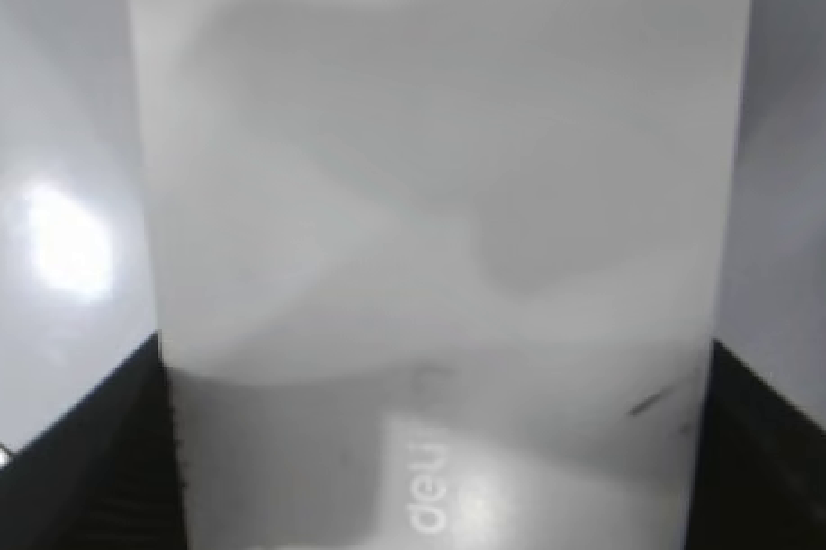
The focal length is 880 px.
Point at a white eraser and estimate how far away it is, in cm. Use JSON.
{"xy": [441, 195], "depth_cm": 9.1}
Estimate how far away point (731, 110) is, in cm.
8.7
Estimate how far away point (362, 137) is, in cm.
9.0
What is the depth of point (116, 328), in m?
0.146
